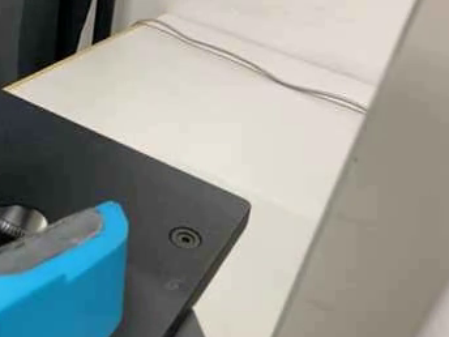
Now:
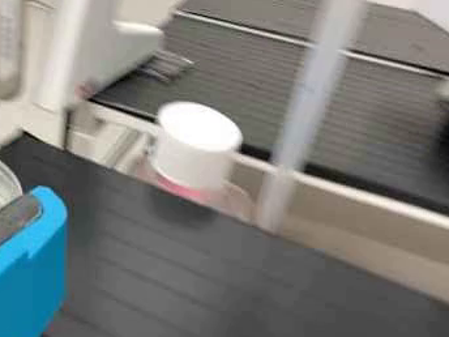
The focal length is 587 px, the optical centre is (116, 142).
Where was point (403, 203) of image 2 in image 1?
out of view
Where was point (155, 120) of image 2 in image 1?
out of view
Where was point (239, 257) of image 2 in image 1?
out of view
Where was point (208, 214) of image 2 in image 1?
out of view
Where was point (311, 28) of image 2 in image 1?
out of view
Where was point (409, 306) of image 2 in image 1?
out of view
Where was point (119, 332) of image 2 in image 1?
out of view
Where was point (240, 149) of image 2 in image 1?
out of view
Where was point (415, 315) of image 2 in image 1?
out of view
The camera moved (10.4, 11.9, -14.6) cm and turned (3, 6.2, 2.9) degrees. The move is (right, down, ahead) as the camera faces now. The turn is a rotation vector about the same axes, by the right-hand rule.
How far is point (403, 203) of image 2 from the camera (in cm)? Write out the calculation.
Same point in image 1: out of view, so can't triangulate
Depth by eye ≈ 31.8 cm
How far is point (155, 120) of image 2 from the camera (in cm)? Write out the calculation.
Same point in image 1: out of view, so can't triangulate
Depth by eye ≈ 34.3 cm
